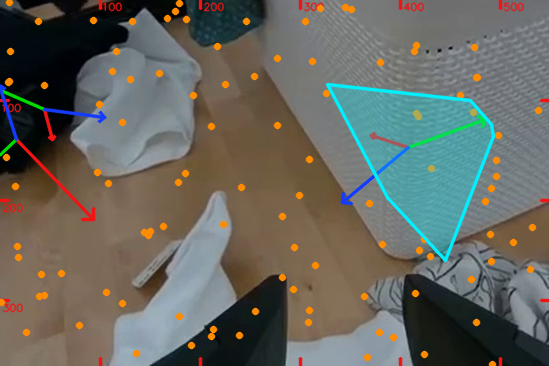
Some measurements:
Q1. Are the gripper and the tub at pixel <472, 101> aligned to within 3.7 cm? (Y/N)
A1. N

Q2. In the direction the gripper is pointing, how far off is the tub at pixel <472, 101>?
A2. To be level with the tub at pixel <472, 101>, the gripper must still advance 11.6 cm.

